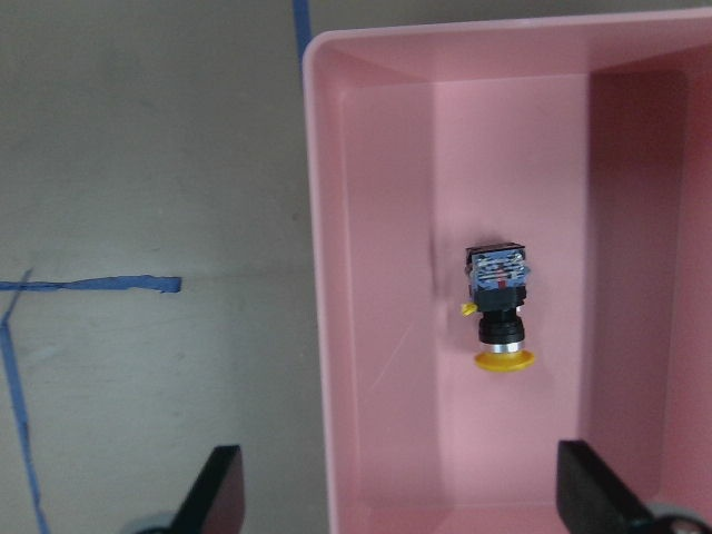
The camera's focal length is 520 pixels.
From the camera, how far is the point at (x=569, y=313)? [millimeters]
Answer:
In this image, the depth of the point at (x=569, y=313) is roughly 350 mm.
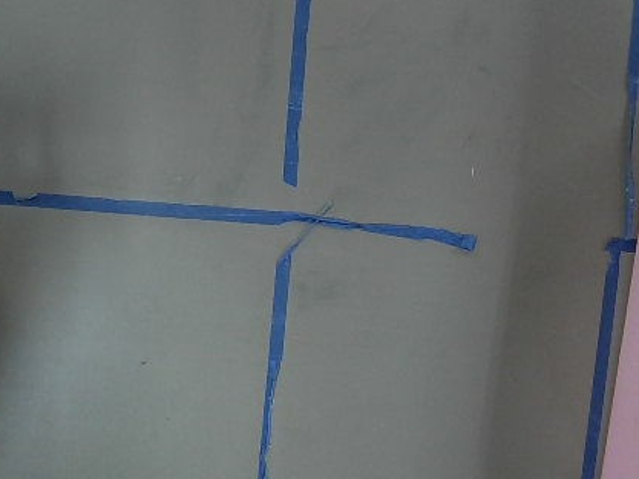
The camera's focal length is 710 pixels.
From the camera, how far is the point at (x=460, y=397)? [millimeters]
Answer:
In this image, the depth of the point at (x=460, y=397) is roughly 516 mm.
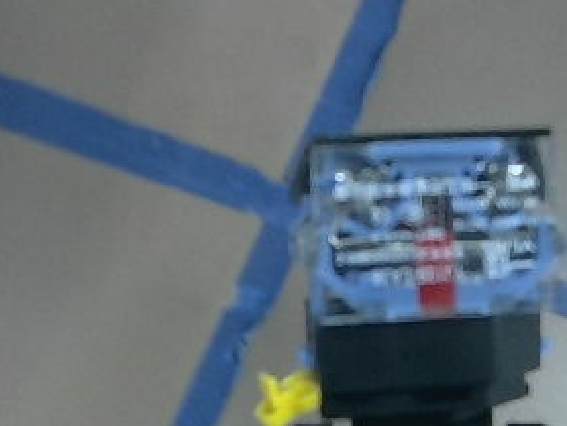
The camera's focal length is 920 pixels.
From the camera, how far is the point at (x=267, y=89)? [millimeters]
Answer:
In this image, the depth of the point at (x=267, y=89) is roughly 183 mm.
